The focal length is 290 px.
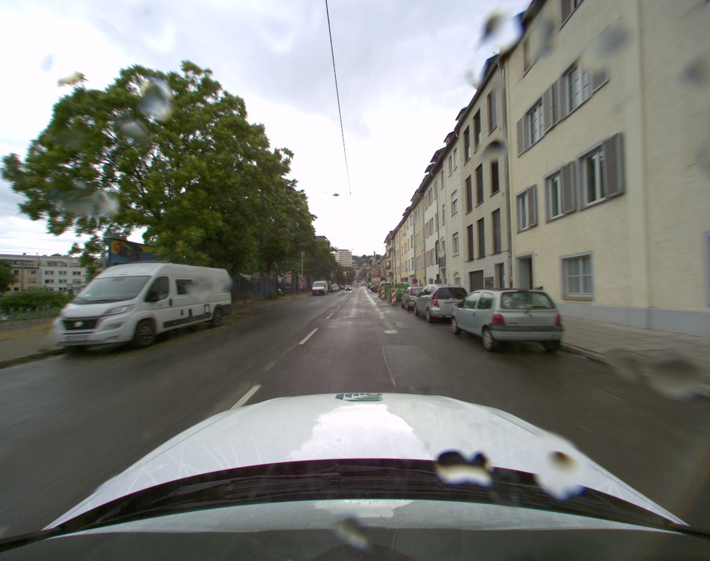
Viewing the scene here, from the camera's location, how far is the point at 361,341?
25.9ft

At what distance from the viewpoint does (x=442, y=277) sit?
1085 inches

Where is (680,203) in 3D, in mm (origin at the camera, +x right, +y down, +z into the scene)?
(7762, -1807, 6851)

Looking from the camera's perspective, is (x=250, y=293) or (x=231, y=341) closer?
(x=231, y=341)

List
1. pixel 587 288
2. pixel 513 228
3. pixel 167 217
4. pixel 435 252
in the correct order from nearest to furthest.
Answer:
pixel 587 288 < pixel 167 217 < pixel 513 228 < pixel 435 252

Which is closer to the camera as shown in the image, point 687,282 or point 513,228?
point 687,282

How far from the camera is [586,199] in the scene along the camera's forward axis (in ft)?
32.3

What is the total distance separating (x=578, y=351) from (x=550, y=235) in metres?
6.89

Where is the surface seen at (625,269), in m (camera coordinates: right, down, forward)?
(7.83, -0.32, 8.31)

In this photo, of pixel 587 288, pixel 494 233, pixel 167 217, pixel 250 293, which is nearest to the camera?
pixel 587 288

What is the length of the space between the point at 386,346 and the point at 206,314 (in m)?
7.46

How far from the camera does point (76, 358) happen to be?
6944 millimetres

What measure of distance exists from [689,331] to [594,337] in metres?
1.86

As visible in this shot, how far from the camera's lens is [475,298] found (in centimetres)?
746

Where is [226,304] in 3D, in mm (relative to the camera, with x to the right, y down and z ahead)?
(-5747, 1075, 12783)

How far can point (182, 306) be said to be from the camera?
9.58 m

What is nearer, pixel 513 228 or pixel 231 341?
pixel 231 341

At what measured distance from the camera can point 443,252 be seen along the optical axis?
85.2 ft

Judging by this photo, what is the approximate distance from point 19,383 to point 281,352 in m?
4.61

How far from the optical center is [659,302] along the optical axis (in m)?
7.37

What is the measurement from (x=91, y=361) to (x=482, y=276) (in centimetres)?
1811

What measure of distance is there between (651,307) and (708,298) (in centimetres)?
127

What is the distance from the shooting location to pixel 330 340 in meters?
8.08
